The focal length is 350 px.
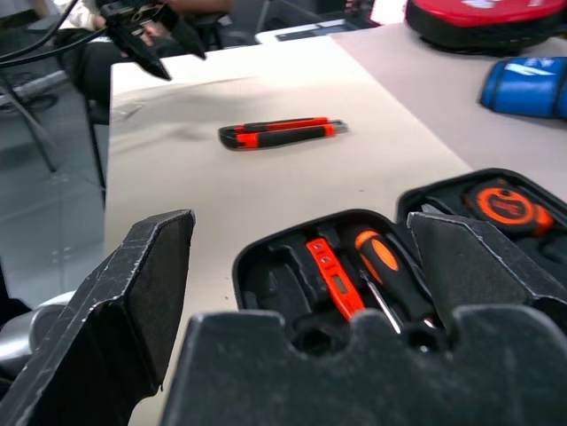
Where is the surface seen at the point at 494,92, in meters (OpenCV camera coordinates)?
(0.272, -0.150, 0.446)

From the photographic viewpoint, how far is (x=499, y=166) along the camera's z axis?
37.6 cm

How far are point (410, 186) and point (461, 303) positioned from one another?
300 mm

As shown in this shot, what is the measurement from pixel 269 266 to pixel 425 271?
0.198 metres

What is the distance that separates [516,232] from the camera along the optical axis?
0.922ft

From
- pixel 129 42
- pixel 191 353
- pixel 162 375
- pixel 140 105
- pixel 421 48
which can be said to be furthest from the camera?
pixel 421 48

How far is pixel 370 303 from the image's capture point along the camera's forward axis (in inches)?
10.00

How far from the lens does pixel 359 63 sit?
571 millimetres

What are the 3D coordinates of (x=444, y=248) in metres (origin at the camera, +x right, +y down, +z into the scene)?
(0.039, 0.009, 0.084)

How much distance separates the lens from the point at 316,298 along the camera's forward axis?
255mm

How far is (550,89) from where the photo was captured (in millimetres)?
411

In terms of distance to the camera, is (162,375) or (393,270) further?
(393,270)

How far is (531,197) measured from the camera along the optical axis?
308 millimetres

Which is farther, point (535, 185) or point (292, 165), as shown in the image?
point (292, 165)

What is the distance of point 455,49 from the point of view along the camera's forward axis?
0.572m

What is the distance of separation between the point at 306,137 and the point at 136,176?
0.196 m

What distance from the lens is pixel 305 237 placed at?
0.951 feet

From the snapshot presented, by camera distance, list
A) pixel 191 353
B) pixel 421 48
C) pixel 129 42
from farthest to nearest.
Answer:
pixel 421 48
pixel 129 42
pixel 191 353

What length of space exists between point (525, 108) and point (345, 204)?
277mm

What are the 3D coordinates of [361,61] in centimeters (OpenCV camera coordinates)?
(13.3, -24.2, 57.4)

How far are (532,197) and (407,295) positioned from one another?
6.32 inches

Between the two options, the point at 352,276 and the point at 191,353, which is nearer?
the point at 191,353

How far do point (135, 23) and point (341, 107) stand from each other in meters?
0.264
